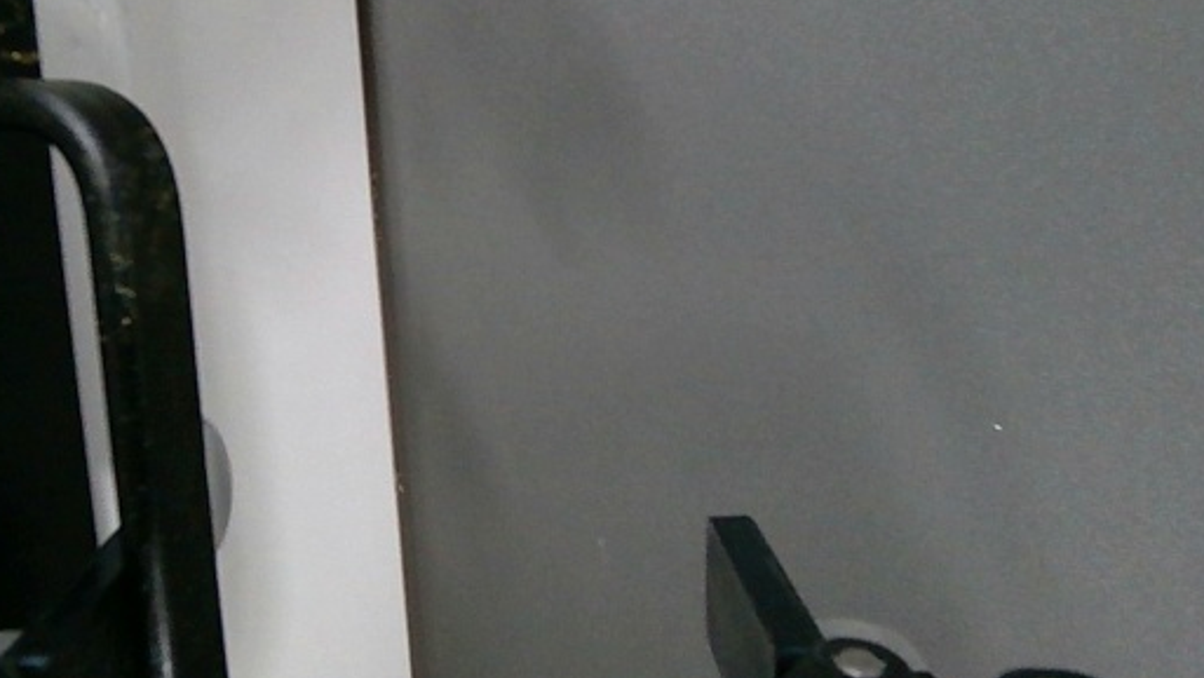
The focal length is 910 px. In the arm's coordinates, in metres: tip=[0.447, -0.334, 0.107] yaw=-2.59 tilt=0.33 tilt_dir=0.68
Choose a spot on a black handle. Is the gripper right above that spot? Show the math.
Black handle: pixel (156, 367)
Where the gripper would land: (592, 394)
Offset right in the image ≈ -0.019 m
Offset up in the image ≈ 0.051 m
Image right, in the arm's axes = (cos(yaw), sin(yaw)) = (cos(-2.59), sin(-2.59)) = (-0.852, -0.524)
Image up, in the arm's axes = (-sin(yaw), cos(yaw)) = (0.524, -0.852)
Move = offset right · image right + offset up · image up = -0.019 · (-0.852, -0.524) + 0.051 · (0.524, -0.852) = (0.043, -0.033) m
Goal = tip + move = (0.447, -0.334) + (0.043, -0.033) = (0.490, -0.367) m
Distance to move = √(0.043² + (-0.033)²) = 0.054 m
Lined up (within 0.02 m)? 0.054 ≥ 0.02, so no
